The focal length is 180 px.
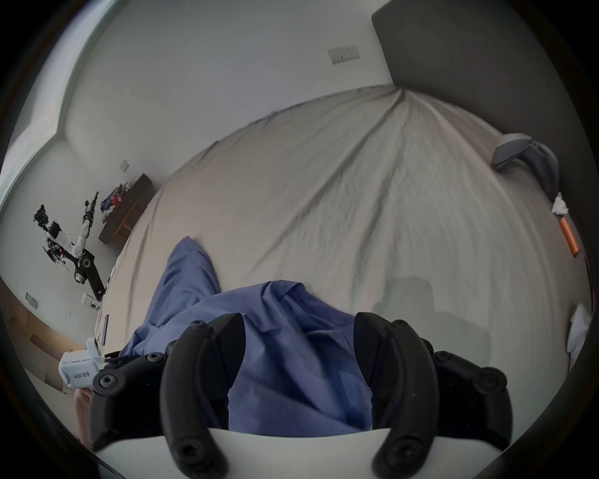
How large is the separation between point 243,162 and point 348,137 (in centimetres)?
36.5

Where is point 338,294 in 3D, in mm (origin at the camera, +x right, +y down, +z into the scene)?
(44, 61, 189)

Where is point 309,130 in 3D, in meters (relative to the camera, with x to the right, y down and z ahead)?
(0.031, -0.368, 0.523)

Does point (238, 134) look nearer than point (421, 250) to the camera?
No

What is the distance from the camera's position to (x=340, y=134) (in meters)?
0.419

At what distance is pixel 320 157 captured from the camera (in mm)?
380

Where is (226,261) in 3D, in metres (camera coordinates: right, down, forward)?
(-0.129, 0.039, 0.296)

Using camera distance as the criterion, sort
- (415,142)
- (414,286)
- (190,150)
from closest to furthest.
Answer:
(414,286) < (415,142) < (190,150)

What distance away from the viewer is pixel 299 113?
2.430ft

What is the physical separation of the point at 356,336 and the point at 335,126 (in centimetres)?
55.7

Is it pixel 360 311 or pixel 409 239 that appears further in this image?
pixel 409 239

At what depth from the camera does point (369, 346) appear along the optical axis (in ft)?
0.271

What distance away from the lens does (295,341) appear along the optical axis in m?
0.167

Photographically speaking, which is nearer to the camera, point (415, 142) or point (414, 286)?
point (414, 286)

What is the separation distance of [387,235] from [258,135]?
2.614ft

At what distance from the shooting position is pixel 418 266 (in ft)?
0.549

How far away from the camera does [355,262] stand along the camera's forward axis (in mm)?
204

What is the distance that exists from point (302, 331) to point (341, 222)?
0.153 meters

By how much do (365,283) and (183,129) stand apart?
5.079ft

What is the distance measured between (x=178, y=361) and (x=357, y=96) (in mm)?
1008

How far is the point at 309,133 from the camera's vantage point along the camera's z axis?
506 mm

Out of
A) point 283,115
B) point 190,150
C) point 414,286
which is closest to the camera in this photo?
point 414,286

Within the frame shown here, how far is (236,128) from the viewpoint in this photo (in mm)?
1046
